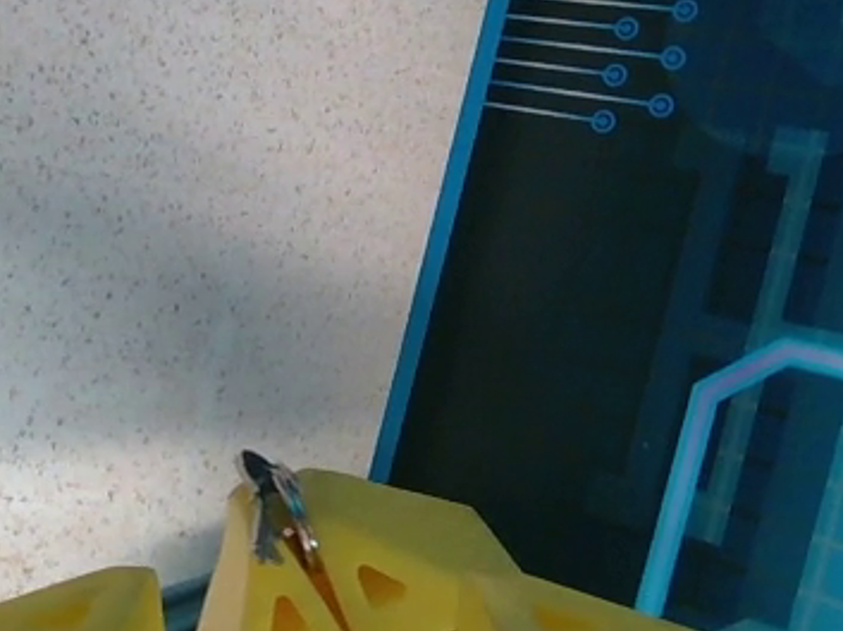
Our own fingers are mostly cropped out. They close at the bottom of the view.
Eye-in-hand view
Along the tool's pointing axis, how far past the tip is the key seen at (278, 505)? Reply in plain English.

In the pointing direction, the distance still to close between the jaws and the key seen at (278, 505) is 2.7 centimetres.

